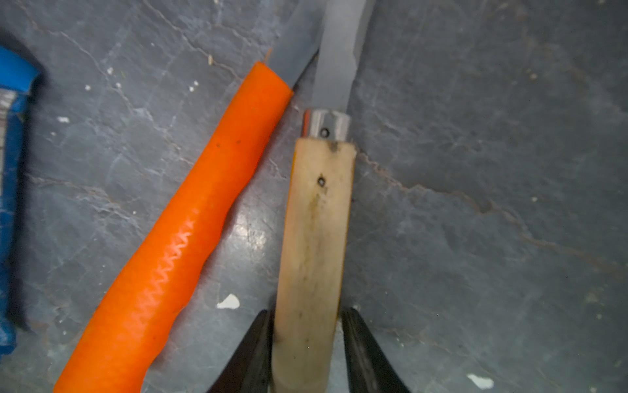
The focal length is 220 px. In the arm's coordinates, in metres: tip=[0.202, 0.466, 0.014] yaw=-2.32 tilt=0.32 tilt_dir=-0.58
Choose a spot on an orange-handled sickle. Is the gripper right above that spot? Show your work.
Orange-handled sickle: at (125, 334)
Going straight down, the gripper lands at: (310, 321)
Offset right in the image ≈ -0.068 m
Offset up in the image ≈ 0.004 m
Image right, in the arm's axes = (cos(yaw), sin(yaw)) = (cos(-2.32), sin(-2.32)) = (-0.681, -0.732)
Image up, in the arm's axes = (-sin(yaw), cos(yaw)) = (0.732, -0.681)
Move = offset right · image right + offset up · image up = -0.068 · (-0.681, -0.732) + 0.004 · (0.732, -0.681) = (0.049, 0.047) m
Goal = tip + move = (0.202, 0.466) + (0.049, 0.047) = (0.251, 0.513) m
Distance to move = √(0.049² + 0.047²) = 0.068 m
Lined up (within 0.02 m)? 0.068 ≥ 0.02, so no
